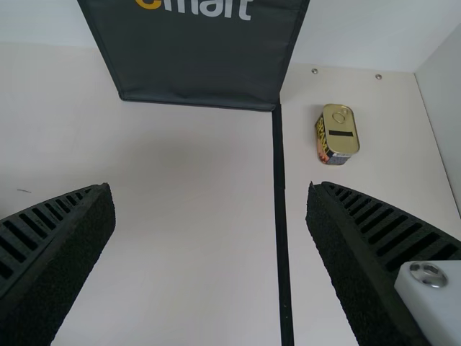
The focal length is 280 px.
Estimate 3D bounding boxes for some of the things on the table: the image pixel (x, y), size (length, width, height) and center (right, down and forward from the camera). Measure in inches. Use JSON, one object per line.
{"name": "gold rectangular tin can", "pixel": [337, 138], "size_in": [3.9, 2.5, 1.9], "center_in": [7.1, -2.5, 19.5]}

